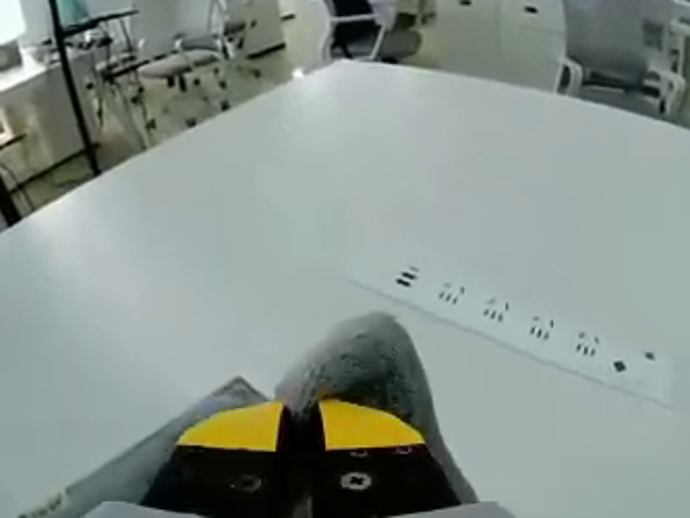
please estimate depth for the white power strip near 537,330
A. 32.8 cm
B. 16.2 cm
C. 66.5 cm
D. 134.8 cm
A
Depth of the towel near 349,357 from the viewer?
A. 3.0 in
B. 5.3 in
B
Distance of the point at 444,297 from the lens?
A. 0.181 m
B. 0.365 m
B
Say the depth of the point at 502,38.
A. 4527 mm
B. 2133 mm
B
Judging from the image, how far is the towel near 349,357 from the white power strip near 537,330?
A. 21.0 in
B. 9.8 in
B
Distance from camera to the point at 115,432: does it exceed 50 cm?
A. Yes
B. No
B
